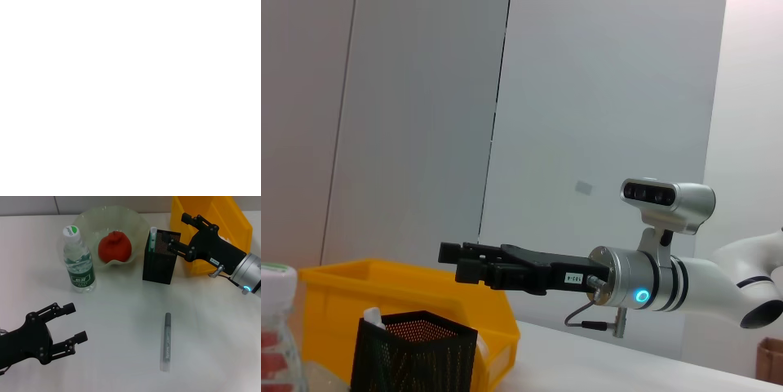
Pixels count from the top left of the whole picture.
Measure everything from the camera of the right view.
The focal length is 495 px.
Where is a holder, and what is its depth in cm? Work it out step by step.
Pixel: (412, 355)
Edge pixels: (354, 351), (475, 351)
Size in the image = 475 − 354 = 121 px
Real size ≈ 9.6 cm
Depth = focal length × real size ÷ size in the image = 495 × 9.6 ÷ 121 = 39.3 cm
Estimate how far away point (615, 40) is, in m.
0.910
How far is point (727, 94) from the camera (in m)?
2.438
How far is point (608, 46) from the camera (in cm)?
91.5
